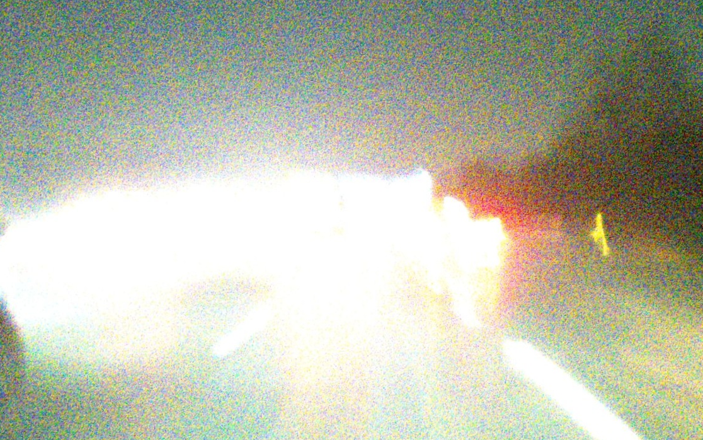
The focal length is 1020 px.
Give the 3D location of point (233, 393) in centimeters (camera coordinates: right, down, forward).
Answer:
(-109, 153, 946)

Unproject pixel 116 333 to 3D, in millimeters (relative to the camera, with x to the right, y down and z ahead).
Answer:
(-3363, 1548, 14849)

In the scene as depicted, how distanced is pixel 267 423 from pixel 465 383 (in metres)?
2.60

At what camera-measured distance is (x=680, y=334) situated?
1440cm

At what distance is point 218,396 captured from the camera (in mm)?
9273

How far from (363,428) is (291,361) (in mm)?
3998

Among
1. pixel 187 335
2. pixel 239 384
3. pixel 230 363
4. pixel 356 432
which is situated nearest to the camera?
pixel 356 432

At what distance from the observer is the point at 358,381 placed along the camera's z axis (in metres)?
10.2

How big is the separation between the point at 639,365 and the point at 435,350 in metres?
2.57

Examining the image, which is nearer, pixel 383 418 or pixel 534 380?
pixel 383 418

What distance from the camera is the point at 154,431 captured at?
7.67 meters

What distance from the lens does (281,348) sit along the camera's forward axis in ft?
41.6

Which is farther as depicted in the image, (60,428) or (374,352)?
(374,352)

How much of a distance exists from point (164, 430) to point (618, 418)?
3.60m

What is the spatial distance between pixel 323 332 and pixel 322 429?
260 inches

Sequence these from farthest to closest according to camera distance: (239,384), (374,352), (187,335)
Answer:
(187,335) > (374,352) > (239,384)

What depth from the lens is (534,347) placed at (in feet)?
42.1

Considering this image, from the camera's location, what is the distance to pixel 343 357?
39.3 ft

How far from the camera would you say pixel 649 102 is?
2387 inches

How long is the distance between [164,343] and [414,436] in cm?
619

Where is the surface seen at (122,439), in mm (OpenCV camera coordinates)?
(-1641, 1500, 7414)

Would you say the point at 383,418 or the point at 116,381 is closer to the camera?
the point at 383,418

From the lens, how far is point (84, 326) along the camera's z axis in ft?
51.5
